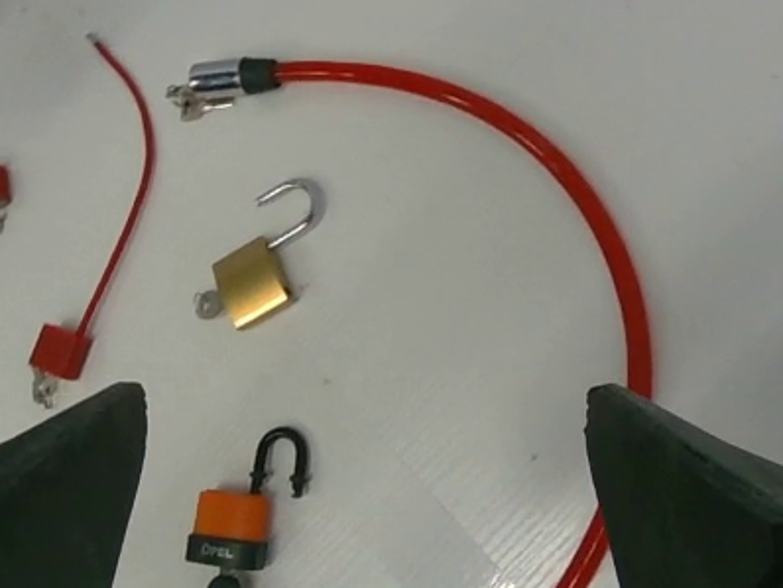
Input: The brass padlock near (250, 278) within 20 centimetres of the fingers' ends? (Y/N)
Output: N
